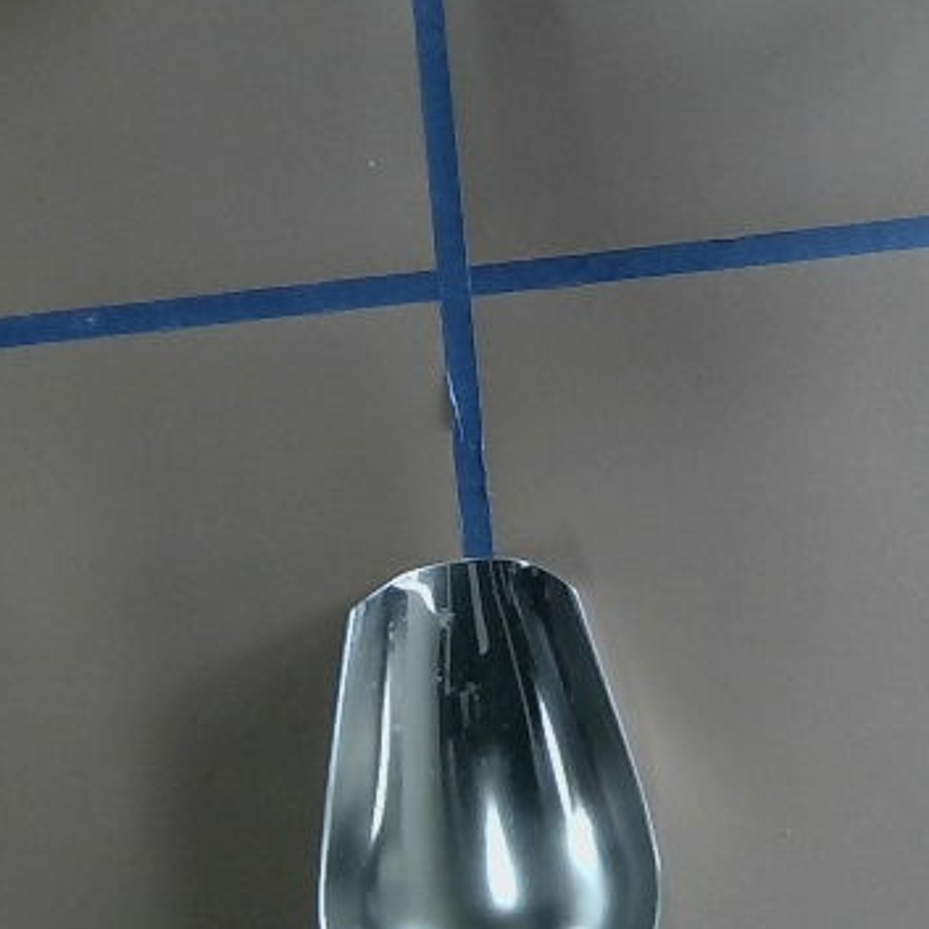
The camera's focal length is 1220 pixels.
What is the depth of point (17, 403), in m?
0.394
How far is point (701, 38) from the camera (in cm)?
39.2
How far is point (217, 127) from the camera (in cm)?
39.5
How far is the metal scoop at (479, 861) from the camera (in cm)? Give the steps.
Physical size ~ 9.5 cm
Edge pixels: (325, 861), (656, 861)
Size in pixels = 656 - 325 = 331 px
Depth = focal length * physical size / size in pixels = 1220 * 9.5 / 331 = 35.0 cm
